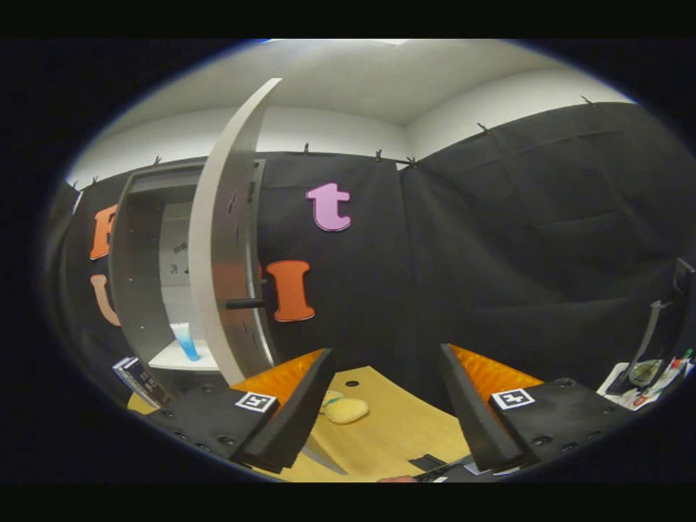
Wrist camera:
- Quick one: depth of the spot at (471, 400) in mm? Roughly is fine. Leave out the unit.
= 80
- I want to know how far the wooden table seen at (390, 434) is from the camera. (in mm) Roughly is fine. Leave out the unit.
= 565
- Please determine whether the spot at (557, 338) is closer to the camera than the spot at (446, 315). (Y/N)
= Y
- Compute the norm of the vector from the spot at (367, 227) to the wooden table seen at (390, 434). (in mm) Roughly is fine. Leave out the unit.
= 864
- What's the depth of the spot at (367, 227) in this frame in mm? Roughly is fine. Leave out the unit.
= 1040
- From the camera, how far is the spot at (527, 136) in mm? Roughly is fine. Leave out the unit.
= 661
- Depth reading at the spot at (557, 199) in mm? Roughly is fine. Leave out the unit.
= 581
